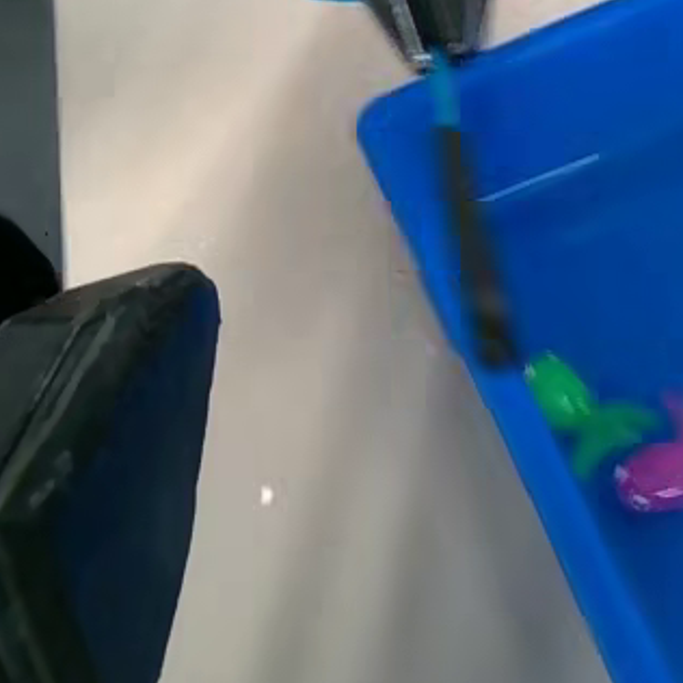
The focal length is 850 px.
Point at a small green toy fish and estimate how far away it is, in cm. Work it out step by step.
Location: (601, 429)
Opposite edges: (561, 359), (619, 450)
Span in the image = √((619 - 561)² + (450 - 359)²) = 108 px
Real span ≈ 2.9 cm
Depth = focal length · real span / span in the image = 850 · 2.9 / 108 = 22.8 cm
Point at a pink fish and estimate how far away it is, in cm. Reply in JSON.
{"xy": [660, 478], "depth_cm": 20.9}
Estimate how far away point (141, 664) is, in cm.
7.0
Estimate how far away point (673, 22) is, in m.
0.248
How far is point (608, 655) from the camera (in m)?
0.150
